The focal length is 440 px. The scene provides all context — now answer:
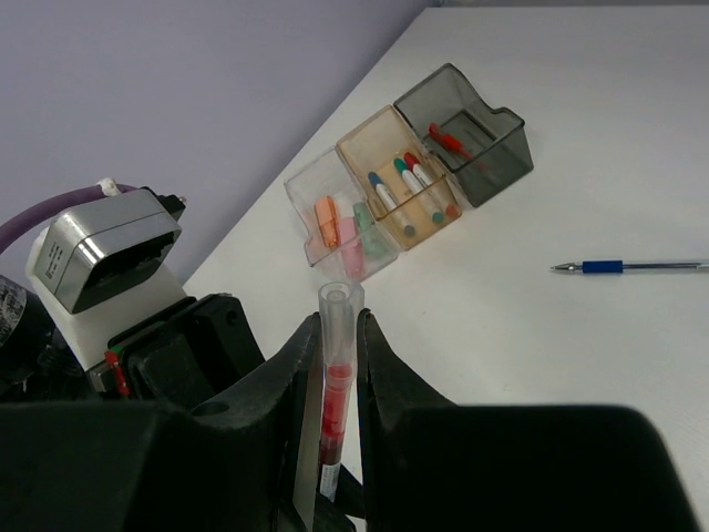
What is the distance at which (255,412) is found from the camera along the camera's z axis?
0.235 feet

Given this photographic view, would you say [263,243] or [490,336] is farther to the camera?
[263,243]

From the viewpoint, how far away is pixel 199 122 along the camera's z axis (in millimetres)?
607

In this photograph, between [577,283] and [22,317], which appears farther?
[577,283]

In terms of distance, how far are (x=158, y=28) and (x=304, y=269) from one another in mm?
347

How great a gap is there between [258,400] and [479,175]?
0.39m

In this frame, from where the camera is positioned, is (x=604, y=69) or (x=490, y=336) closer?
(x=490, y=336)

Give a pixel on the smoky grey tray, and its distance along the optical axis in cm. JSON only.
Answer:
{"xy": [504, 150], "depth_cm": 41.0}

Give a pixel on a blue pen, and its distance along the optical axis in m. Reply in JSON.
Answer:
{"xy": [626, 266], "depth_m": 0.343}

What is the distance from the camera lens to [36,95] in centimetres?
49.0

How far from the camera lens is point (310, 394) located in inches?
3.57

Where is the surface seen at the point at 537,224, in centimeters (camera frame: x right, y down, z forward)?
(16.9, -4.2, 40.7)

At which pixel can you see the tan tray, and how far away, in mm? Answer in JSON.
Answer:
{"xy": [352, 150], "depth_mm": 537}

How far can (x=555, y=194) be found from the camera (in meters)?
0.41

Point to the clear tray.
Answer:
(297,188)

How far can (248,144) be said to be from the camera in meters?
0.66

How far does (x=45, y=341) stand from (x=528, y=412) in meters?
0.25

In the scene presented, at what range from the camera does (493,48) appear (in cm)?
57.7

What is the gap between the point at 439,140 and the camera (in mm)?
523

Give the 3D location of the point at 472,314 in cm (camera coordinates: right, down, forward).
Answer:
(10.5, 4.1, 39.6)

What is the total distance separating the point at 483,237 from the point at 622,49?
262mm
